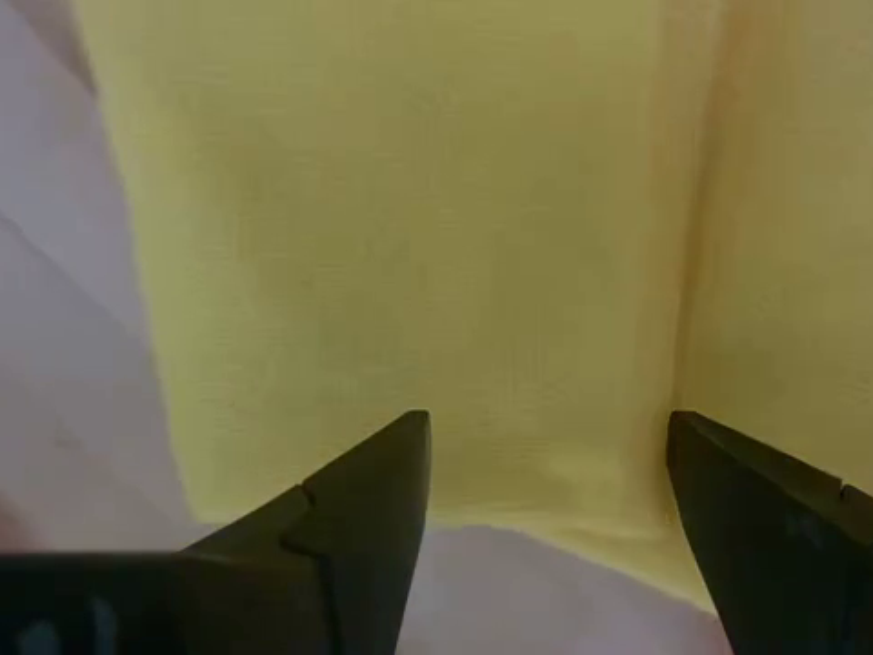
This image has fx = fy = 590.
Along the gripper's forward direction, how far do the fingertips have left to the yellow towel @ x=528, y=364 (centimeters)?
approximately 1.7 cm
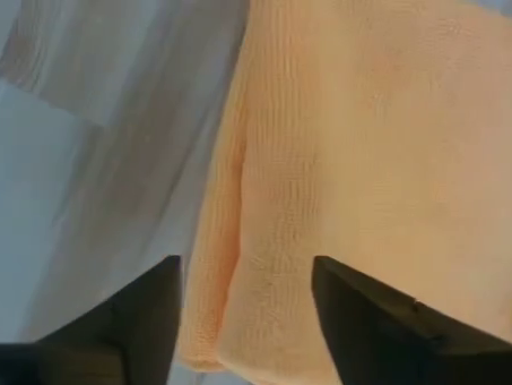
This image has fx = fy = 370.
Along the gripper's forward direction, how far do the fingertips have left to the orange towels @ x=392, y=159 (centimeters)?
approximately 6.0 cm
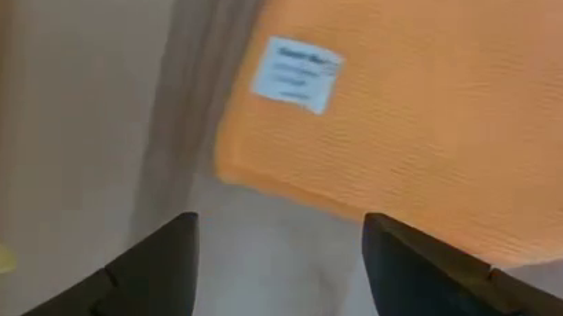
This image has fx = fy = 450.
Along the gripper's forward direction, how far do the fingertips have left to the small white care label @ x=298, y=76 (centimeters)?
approximately 5.7 cm
